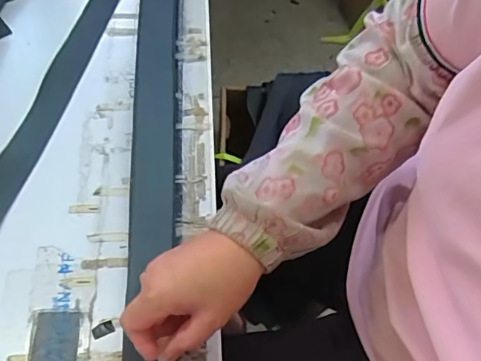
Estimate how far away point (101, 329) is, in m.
0.438
